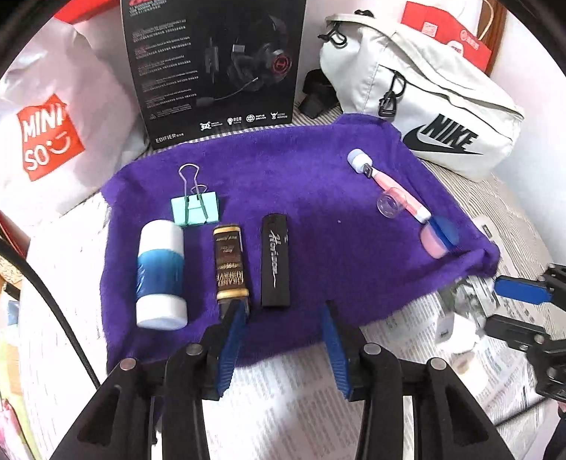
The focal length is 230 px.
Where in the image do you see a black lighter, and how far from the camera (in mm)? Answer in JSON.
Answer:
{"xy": [274, 259], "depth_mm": 167}

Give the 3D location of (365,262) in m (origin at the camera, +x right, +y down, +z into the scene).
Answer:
(0.070, 0.027, 0.184)

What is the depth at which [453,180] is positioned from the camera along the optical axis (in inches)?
11.29

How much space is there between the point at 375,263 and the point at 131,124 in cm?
32.5

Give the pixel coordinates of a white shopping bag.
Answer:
(52, 138)

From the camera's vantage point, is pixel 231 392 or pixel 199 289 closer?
pixel 231 392

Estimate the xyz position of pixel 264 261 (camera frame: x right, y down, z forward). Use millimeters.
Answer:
(-13, 23, 166)

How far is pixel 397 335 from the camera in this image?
15.1cm

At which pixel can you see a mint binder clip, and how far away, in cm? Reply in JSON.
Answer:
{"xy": [195, 209], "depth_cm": 19.1}

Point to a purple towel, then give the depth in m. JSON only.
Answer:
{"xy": [304, 183], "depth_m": 0.235}

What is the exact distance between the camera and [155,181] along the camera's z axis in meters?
0.21

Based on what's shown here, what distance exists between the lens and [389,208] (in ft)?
0.70

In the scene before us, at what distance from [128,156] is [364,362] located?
1.080 ft

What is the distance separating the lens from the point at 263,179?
234mm

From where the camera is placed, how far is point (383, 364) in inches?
2.49

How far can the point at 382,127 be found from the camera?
0.863ft

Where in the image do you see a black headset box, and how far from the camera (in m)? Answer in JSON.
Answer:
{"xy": [215, 64], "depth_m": 0.212}

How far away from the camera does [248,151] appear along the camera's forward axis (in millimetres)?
236

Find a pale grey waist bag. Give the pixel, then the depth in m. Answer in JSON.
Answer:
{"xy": [434, 101], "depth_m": 0.221}

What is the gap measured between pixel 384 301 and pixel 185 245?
0.17 meters

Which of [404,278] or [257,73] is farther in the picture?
[257,73]

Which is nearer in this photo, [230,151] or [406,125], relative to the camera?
[230,151]

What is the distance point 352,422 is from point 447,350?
10.4 centimetres
